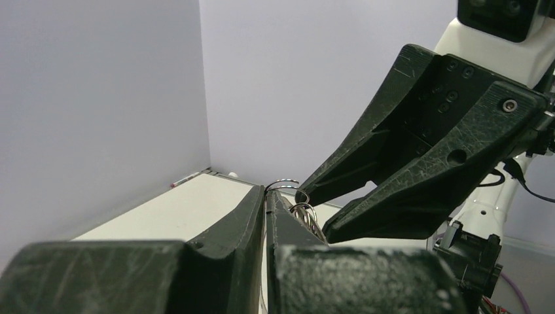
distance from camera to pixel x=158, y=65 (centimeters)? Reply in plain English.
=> The camera depth at pixel x=158, y=65 is 78.7cm.
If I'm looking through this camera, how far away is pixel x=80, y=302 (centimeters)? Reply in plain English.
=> Measured from the camera, pixel x=80, y=302 is 3.0cm away.
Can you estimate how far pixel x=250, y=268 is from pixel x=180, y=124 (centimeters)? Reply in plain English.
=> The distance from pixel x=180, y=124 to pixel x=250, y=268 is 88.6cm.
